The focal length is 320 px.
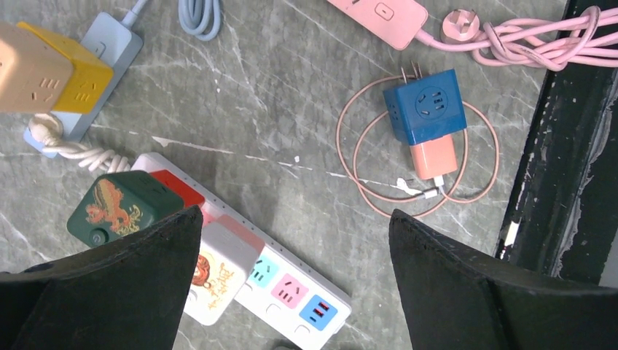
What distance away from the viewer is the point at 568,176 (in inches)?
14.15

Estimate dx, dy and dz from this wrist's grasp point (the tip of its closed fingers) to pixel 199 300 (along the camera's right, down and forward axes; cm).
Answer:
(-7.7, 7.7, 9.1)

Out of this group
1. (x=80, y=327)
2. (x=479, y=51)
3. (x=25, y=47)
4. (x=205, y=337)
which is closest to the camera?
(x=80, y=327)

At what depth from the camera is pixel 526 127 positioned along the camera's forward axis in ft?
1.17

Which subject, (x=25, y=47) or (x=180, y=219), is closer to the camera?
(x=180, y=219)

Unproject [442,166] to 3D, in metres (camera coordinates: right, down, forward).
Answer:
(0.141, -0.011, 0.331)

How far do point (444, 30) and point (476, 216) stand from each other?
0.702 ft

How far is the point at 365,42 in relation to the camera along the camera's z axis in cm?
35.4

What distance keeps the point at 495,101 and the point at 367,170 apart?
0.16m

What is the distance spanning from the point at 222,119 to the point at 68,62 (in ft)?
0.49

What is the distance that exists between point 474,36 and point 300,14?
0.19 metres

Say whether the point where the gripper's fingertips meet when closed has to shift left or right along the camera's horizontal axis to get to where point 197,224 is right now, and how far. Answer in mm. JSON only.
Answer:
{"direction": "left", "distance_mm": 44}

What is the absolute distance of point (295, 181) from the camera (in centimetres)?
37.7

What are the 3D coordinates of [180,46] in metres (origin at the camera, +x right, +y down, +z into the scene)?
(-0.149, -0.152, 0.363)

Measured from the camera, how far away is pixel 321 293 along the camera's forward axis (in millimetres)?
359

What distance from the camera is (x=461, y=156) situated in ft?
1.20

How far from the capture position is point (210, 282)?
0.785 ft

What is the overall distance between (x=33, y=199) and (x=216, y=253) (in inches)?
12.53

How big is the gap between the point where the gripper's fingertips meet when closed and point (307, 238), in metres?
0.24

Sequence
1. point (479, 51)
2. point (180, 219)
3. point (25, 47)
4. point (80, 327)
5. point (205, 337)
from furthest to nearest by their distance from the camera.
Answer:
1. point (205, 337)
2. point (479, 51)
3. point (25, 47)
4. point (180, 219)
5. point (80, 327)

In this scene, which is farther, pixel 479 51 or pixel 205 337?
pixel 205 337

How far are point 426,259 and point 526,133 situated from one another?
0.34 m

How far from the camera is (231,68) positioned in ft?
1.19

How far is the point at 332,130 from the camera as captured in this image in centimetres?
36.7

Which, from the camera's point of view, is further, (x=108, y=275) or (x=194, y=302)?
(x=194, y=302)

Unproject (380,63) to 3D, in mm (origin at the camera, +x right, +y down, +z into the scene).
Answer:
(82, -128, 356)

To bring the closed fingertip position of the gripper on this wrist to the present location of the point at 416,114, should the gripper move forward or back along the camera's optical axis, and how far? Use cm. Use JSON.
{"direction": "forward", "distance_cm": 15.2}
